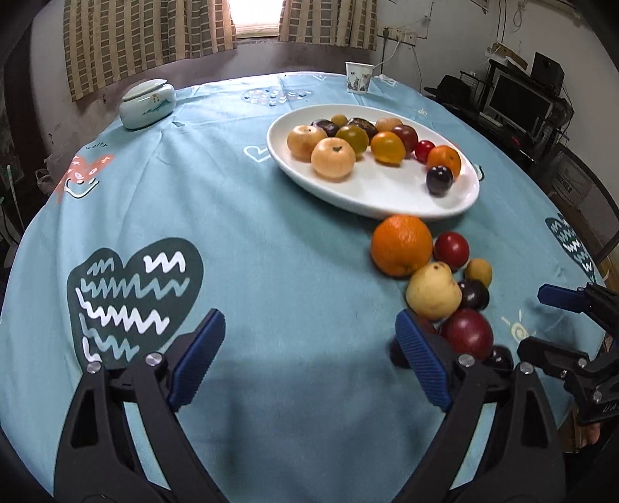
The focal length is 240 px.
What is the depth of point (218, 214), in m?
0.20
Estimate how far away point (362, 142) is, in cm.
24.5
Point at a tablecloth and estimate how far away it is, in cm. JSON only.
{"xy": [271, 252], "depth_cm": 18.0}
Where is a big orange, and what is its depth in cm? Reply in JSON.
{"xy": [401, 245], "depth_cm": 14.7}
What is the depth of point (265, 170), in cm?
24.8
